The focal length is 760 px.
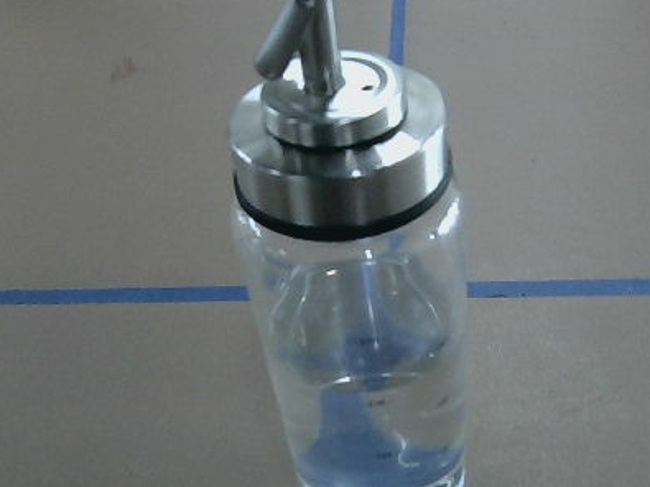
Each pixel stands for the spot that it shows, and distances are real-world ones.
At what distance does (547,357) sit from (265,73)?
0.209m

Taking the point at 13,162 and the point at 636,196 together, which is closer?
the point at 636,196

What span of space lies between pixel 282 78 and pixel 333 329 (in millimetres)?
61

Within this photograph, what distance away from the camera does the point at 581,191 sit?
407 mm

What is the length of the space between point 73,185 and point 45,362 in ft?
0.454

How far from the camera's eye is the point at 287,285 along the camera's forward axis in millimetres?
183

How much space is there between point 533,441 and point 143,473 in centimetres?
15.7

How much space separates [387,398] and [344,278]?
4.3 centimetres

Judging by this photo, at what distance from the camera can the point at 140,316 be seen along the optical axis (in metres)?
0.370

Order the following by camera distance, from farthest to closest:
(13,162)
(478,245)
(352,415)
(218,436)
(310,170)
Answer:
(13,162), (478,245), (218,436), (352,415), (310,170)

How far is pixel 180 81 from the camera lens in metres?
0.537

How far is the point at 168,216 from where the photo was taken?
427 mm

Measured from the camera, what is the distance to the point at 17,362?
355mm

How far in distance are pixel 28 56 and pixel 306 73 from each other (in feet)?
1.571

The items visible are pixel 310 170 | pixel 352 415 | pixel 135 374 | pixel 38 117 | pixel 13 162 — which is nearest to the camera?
pixel 310 170

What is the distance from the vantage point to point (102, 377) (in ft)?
1.125

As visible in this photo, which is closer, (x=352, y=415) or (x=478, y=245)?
(x=352, y=415)

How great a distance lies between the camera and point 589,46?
51.6cm

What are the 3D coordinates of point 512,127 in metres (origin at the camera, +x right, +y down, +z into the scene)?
(0.112, -0.069, 0.457)

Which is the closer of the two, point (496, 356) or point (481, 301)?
point (496, 356)

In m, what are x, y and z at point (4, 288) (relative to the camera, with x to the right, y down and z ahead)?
(-0.165, 0.024, 0.395)

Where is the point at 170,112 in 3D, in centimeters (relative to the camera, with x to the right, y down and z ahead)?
(-10.1, -8.5, 50.8)

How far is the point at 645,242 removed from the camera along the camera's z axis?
373 millimetres
